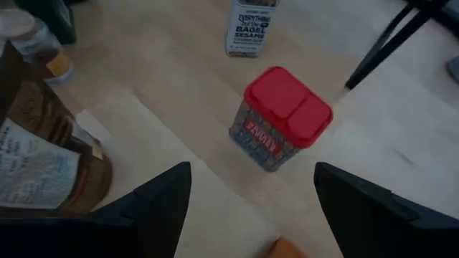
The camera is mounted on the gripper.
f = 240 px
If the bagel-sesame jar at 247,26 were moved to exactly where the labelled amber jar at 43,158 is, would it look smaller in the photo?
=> no
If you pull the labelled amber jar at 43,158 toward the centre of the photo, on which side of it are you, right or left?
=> right
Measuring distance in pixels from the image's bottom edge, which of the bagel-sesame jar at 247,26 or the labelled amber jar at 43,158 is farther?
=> the bagel-sesame jar
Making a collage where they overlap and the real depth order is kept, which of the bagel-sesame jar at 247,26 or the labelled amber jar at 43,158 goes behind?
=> the bagel-sesame jar
